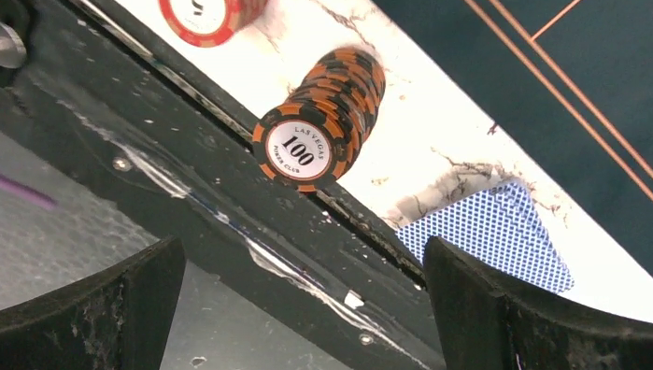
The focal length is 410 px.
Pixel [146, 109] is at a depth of 26.8 cm.
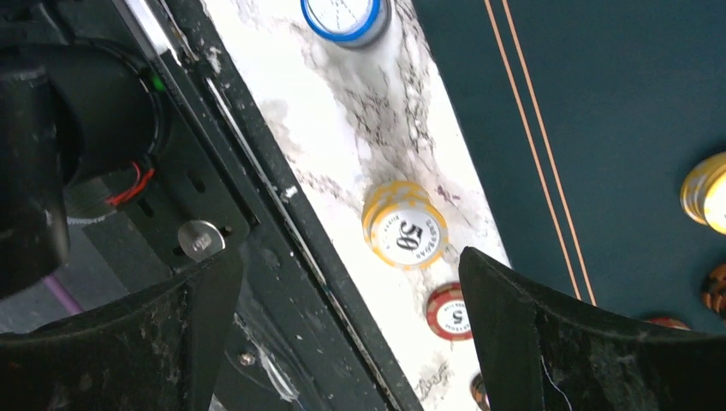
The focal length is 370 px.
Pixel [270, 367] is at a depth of 27.4 cm.
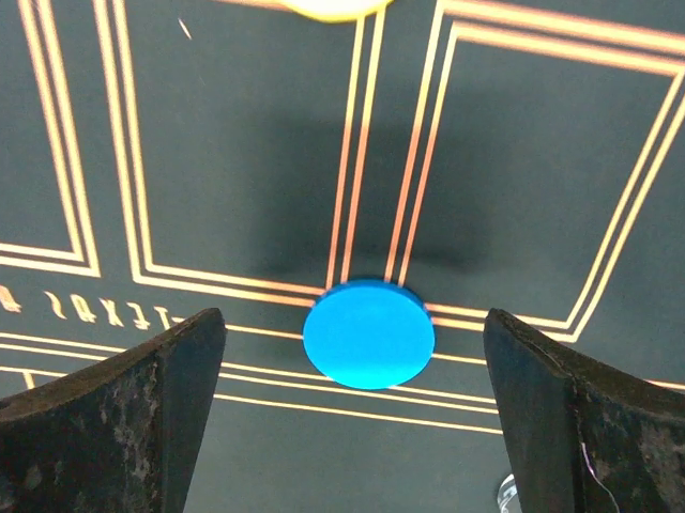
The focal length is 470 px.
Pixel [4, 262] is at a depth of 17.9 cm.
